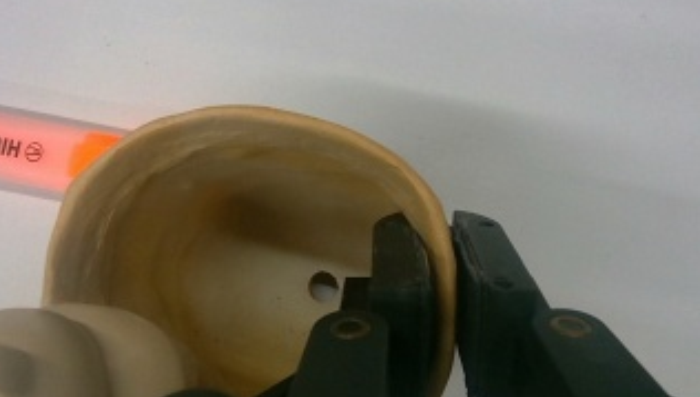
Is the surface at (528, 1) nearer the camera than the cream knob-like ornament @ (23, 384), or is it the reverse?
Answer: the cream knob-like ornament @ (23, 384)
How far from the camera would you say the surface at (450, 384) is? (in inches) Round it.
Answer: about 6 inches
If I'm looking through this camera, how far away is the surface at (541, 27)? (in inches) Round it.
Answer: about 6 inches
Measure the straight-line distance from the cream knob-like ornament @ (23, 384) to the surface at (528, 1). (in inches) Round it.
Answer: about 6 inches
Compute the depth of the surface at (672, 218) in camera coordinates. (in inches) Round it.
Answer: about 5 inches
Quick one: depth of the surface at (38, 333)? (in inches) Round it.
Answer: about 3 inches
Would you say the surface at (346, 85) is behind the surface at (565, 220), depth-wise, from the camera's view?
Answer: yes
